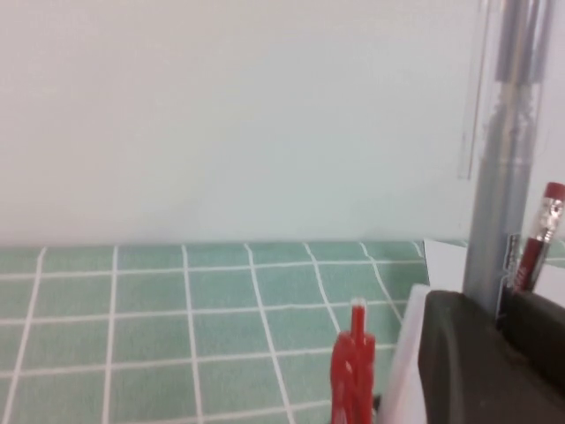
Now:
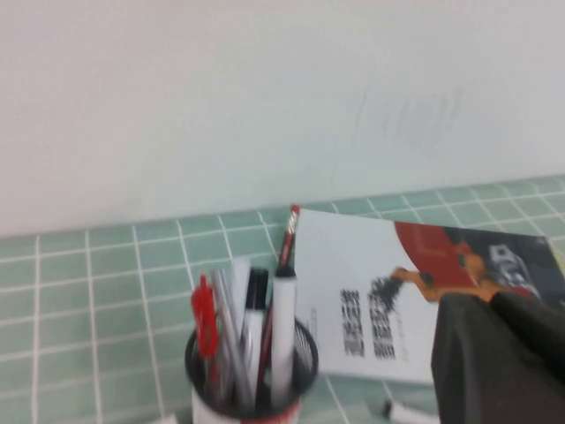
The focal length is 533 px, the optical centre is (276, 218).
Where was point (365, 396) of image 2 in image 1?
out of view
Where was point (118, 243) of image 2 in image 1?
[159, 267]
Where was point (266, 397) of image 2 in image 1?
out of view
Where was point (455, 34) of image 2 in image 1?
out of view
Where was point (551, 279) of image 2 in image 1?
out of view
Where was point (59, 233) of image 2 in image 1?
[75, 246]
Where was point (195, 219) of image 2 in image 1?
[271, 244]
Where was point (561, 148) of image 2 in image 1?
out of view
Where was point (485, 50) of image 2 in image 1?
out of view
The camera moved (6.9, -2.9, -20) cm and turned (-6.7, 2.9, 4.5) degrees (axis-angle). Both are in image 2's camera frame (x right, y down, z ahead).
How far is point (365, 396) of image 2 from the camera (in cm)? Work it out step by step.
In image 1: out of view, so can't triangulate
Depth by eye ≈ 47.2 cm
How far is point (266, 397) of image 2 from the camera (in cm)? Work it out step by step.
In image 1: out of view, so can't triangulate
Depth by eye ≈ 36.1 cm
